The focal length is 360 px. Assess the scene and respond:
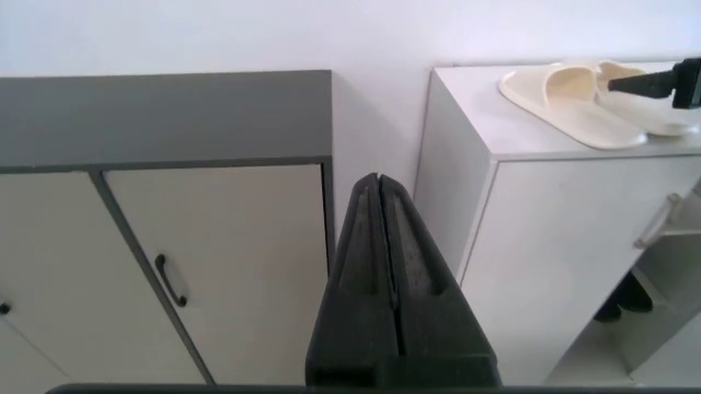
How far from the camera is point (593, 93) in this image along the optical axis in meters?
0.47

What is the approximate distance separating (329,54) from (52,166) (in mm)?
371

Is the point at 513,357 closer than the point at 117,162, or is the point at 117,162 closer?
the point at 117,162

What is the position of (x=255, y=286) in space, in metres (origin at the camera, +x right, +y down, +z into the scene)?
(-0.126, 0.113, 0.480)

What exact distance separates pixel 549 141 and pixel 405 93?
0.811 ft

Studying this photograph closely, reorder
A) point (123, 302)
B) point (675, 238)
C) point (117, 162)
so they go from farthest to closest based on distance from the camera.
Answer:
1. point (675, 238)
2. point (123, 302)
3. point (117, 162)

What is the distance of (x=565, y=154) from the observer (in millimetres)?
383

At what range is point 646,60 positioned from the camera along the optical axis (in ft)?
1.86

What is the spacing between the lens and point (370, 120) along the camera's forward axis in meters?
0.60

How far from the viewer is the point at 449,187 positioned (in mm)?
505

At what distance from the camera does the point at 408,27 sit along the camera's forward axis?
0.51 meters

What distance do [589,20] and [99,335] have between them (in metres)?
0.87

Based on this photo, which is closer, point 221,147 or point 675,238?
point 221,147

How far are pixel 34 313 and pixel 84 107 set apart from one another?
0.29 meters

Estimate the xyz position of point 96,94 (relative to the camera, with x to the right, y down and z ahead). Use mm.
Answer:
(-348, -149, 487)

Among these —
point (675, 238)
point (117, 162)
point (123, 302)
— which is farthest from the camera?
point (675, 238)

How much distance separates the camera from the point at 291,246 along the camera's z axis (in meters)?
0.44

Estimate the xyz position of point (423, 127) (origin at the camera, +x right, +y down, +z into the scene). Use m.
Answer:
(0.126, -0.129, 0.612)

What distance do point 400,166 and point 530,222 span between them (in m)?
0.28

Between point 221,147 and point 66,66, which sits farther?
point 66,66

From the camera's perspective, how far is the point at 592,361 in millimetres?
809

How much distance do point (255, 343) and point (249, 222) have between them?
274 millimetres

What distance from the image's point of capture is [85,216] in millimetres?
385
